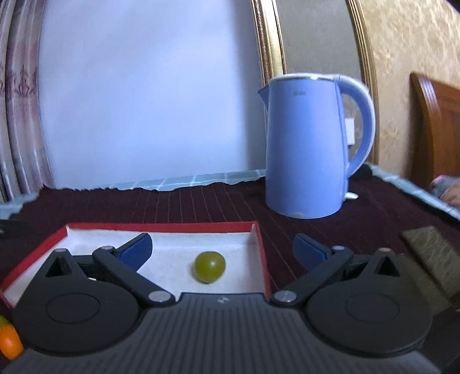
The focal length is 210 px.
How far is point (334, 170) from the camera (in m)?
0.31
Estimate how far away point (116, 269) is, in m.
0.07
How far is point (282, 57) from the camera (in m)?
0.57
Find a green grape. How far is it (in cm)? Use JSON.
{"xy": [209, 266], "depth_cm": 20.6}
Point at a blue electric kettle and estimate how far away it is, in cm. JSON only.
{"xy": [307, 149], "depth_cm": 30.7}
